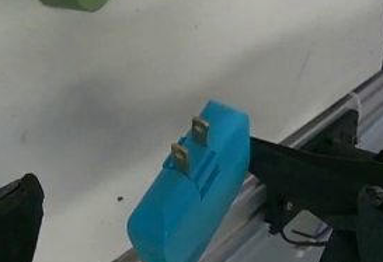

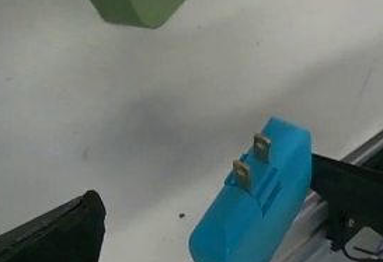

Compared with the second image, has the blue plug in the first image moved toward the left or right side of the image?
left

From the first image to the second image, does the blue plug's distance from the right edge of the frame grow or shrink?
shrink

